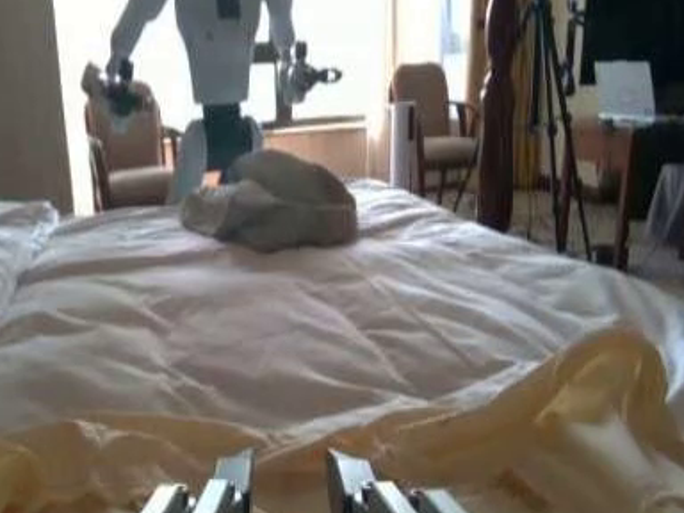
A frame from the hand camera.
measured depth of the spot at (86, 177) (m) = 3.41
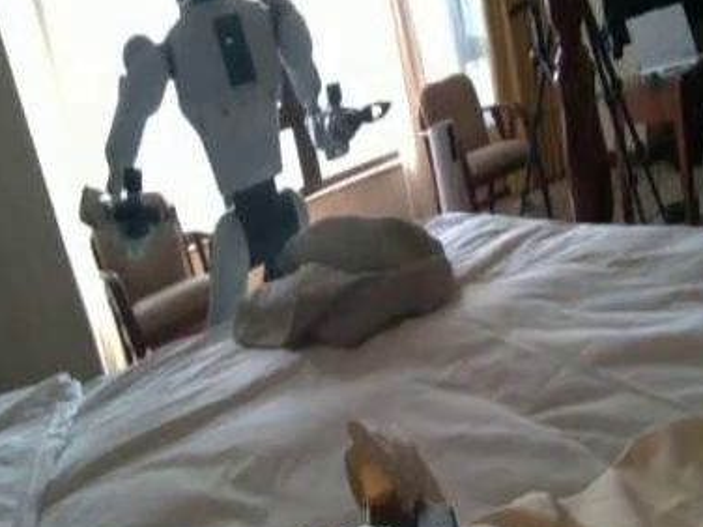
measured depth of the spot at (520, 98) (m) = 4.89
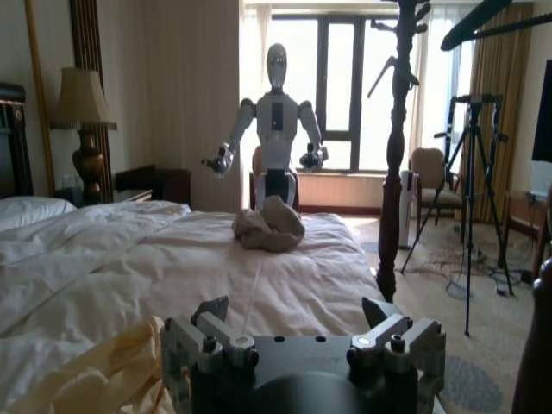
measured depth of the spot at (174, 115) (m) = 3.56
